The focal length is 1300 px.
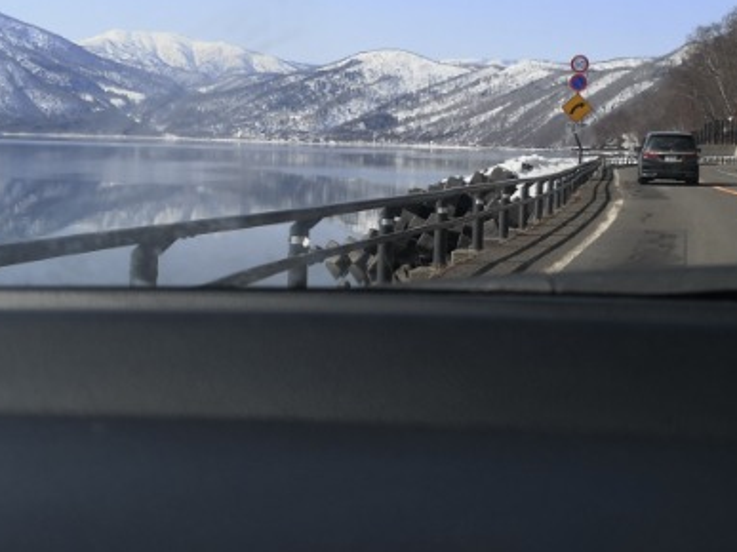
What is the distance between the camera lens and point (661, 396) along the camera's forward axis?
1861 millimetres

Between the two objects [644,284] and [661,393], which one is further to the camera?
[644,284]

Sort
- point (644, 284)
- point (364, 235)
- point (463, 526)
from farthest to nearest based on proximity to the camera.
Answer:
point (364, 235)
point (644, 284)
point (463, 526)

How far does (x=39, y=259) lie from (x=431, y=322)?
1791mm

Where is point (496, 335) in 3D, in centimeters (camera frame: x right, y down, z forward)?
(20, 9, 200)

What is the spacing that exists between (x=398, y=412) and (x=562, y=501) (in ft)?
0.96

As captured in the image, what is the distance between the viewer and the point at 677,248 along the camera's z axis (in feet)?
47.6

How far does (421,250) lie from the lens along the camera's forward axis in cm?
1753

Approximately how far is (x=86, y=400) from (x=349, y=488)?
463mm

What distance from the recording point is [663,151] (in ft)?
121

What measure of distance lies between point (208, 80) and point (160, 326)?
78.6ft

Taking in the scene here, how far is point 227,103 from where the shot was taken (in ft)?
105

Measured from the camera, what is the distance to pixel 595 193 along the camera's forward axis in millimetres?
30848

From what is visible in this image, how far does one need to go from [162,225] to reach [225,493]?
8.38ft

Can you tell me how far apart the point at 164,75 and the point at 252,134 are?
3190 centimetres

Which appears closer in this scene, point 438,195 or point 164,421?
point 164,421

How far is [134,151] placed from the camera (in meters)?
18.1

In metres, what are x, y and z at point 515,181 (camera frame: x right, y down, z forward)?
(1.91, -1.23, 16.80)

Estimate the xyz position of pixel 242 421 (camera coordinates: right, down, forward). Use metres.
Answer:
(-0.18, 0.21, 1.92)

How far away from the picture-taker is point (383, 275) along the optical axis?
9.86 m

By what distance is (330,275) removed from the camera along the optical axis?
11.6m

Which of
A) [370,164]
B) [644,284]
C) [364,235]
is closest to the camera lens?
[644,284]

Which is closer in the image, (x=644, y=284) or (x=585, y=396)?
(x=585, y=396)
